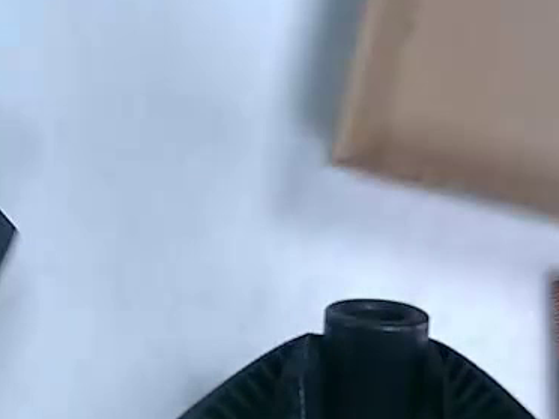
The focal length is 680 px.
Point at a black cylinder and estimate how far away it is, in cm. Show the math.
Position in the image: (374, 338)
Edges: (322, 404), (419, 414)
Size in pixels = sqrt((419 - 322)^2 + (414 - 404)^2) = 98 px
True size ≈ 1.8 cm
Depth = focal length * true size / size in pixels = 680 * 1.8 / 98 = 12.5 cm
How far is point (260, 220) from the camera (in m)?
0.258
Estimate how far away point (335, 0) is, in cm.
24.6
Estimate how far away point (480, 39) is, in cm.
23.8
